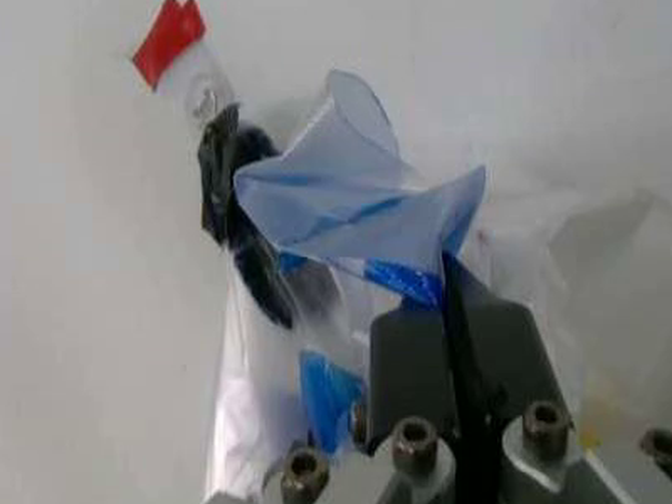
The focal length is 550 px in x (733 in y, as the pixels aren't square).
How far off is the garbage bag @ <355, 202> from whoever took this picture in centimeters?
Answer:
The depth is 16.1 centimetres.
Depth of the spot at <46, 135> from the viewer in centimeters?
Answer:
Around 45.7 centimetres.
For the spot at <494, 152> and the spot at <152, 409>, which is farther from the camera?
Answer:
The spot at <152, 409> is farther.
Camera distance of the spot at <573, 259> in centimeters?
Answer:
I'd estimate 31.9 centimetres.
